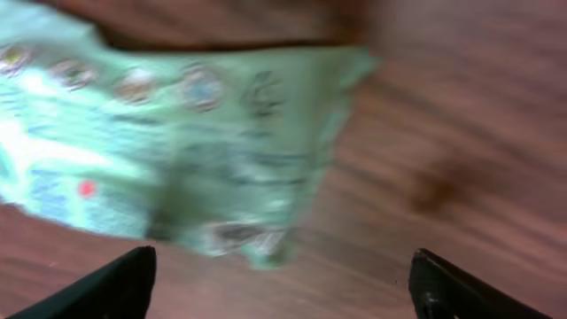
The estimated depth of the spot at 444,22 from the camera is 0.080 metres.
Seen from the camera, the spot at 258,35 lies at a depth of 0.090 metres.
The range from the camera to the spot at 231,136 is 0.082 metres.
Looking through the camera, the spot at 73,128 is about 0.088 metres away.
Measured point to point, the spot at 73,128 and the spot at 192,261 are 0.084 metres apart.
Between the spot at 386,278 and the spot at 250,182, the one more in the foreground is the spot at 250,182.
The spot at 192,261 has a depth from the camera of 0.142 metres.
